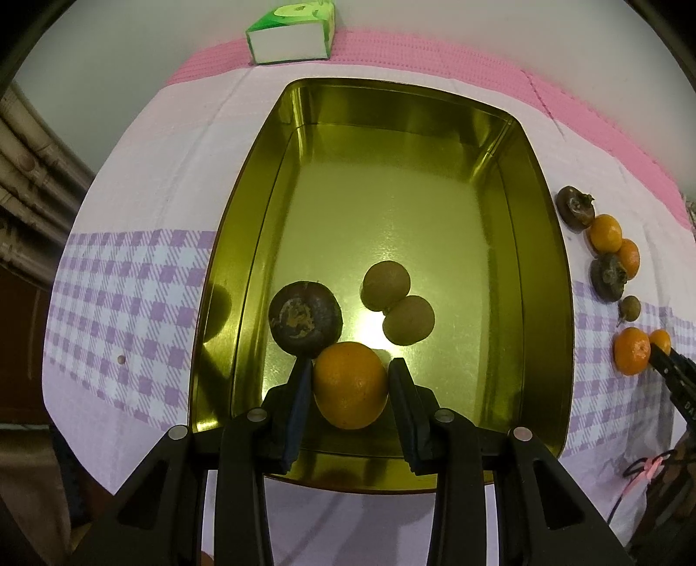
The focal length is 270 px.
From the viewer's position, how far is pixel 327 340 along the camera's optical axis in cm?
12.4

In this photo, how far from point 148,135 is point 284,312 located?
0.280 m

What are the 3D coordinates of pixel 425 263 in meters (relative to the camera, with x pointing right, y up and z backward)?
(0.046, 0.019, -0.156)

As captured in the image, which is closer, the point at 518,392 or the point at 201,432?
the point at 201,432

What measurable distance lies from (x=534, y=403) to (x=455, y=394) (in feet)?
0.164

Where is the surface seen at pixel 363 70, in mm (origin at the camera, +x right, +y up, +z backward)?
(17, 250, -220)

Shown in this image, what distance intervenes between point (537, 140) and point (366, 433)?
1.032 ft

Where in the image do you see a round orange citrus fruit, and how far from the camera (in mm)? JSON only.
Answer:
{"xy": [350, 385], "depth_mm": 102}

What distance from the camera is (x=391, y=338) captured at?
13.8cm

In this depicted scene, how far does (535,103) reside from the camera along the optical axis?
0.726 feet

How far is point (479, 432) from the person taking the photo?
0.069 metres

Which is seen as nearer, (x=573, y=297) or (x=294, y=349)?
(x=294, y=349)

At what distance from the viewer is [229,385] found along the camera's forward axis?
0.413 ft

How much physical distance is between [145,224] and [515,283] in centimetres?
27.7

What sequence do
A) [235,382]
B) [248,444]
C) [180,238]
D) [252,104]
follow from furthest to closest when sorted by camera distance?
[252,104] → [180,238] → [235,382] → [248,444]

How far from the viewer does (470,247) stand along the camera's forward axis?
159 millimetres

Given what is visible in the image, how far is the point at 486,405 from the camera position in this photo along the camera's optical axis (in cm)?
13.3

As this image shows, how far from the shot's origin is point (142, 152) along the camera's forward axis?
18.9cm
